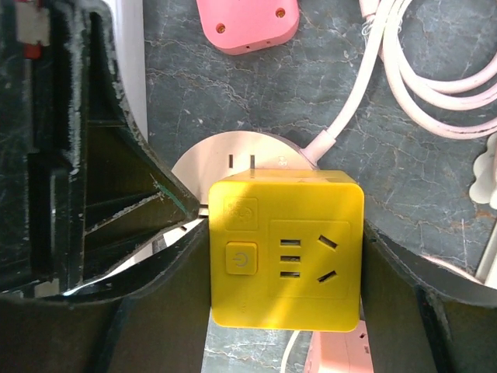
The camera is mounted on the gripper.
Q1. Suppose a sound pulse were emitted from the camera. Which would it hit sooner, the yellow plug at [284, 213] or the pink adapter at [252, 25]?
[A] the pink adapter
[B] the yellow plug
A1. B

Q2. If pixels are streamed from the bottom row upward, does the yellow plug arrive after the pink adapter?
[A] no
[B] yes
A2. A

